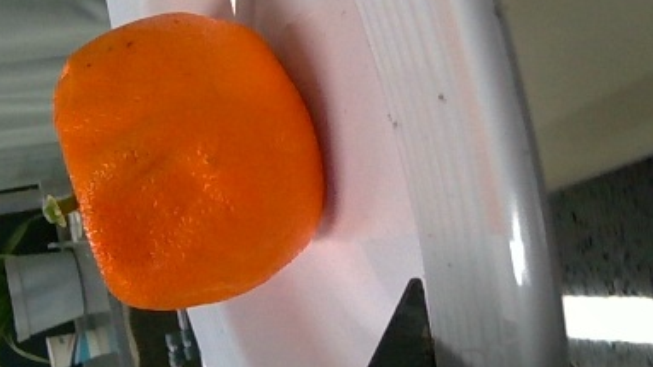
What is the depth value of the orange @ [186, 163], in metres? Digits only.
0.138
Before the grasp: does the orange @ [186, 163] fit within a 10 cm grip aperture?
Yes
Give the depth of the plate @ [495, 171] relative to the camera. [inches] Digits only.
2.3
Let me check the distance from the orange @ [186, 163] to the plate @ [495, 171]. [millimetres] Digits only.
94
